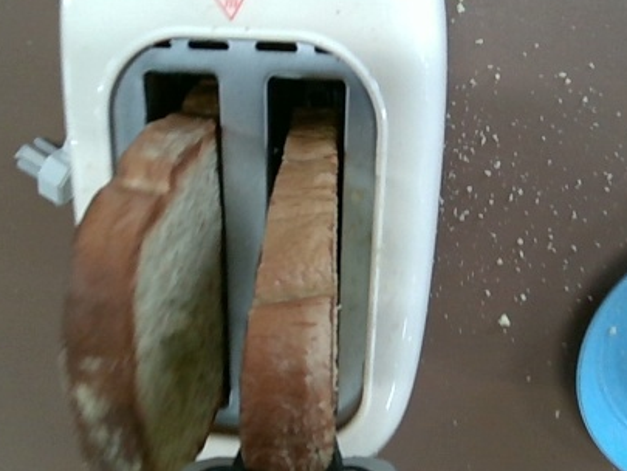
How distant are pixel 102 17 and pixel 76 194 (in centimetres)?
6.3

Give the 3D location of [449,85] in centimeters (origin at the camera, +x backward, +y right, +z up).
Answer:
(-33.4, 7.7, 8.5)

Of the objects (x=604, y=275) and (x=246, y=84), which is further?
(x=604, y=275)

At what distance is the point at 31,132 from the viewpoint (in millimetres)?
378

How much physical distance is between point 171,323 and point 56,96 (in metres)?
0.25

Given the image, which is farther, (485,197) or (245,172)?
(485,197)

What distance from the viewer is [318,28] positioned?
178 millimetres

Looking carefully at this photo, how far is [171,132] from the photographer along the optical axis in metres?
0.19

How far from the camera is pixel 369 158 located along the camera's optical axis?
0.19 metres

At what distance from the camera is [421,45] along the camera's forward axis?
180 millimetres

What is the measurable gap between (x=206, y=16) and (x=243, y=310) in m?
0.10

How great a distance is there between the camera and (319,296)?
0.13 meters

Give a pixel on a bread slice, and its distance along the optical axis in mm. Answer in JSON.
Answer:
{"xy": [296, 309], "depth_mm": 125}

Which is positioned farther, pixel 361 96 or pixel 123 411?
pixel 361 96

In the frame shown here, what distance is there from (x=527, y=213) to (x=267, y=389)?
0.28 m

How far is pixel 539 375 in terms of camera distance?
1.287 feet

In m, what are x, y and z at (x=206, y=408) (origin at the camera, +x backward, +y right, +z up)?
(-0.211, -0.037, -0.059)

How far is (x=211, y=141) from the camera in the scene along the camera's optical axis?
0.647 feet
